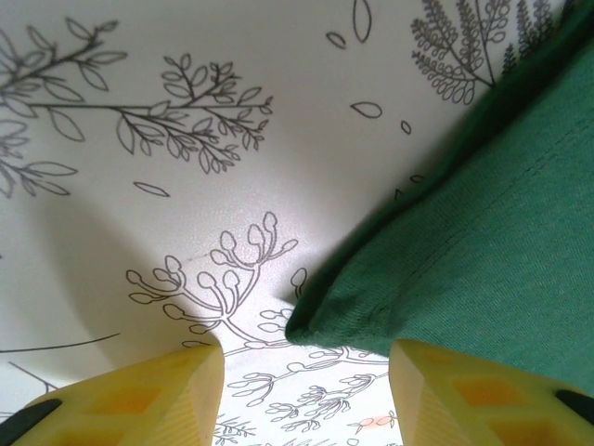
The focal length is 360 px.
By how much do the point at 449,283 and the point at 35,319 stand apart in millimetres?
92

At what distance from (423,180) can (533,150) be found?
0.074ft

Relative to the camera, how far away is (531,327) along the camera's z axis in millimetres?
120

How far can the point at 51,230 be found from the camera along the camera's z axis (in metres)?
0.060

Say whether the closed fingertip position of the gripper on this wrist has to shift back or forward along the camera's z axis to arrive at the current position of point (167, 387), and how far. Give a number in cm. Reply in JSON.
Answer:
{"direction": "back", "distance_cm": 2.6}

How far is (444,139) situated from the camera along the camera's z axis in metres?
0.070

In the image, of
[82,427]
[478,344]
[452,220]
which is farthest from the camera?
[478,344]

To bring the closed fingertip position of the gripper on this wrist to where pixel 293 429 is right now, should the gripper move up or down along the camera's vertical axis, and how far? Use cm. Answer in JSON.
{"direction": "down", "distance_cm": 3.9}

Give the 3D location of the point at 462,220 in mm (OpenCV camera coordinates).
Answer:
(36, -1, 79)

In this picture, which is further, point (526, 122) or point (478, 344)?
point (478, 344)

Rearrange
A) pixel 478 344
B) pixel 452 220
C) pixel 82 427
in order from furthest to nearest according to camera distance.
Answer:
pixel 478 344
pixel 452 220
pixel 82 427

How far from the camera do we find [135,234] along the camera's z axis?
2.55 inches

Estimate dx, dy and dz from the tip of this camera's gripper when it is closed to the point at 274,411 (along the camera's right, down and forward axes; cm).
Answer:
(-1.0, 2.7, 2.4)

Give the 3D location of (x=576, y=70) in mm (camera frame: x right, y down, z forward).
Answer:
(49, -27, 63)

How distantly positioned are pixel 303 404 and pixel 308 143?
93mm

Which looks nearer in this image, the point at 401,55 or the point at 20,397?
the point at 401,55

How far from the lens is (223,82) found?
0.053 metres

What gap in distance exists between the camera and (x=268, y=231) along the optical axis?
0.072 m

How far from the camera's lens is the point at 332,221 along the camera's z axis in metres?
0.075

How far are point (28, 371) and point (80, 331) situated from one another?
0.017 metres

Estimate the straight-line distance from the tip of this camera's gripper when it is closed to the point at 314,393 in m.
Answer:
0.031

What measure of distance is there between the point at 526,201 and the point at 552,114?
2.1 cm

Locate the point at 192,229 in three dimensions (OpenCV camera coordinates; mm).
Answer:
(-20, 1, 67)

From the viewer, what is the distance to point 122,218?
0.062 meters

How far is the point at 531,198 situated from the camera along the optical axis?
81 mm

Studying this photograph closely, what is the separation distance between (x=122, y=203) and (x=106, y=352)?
41 mm
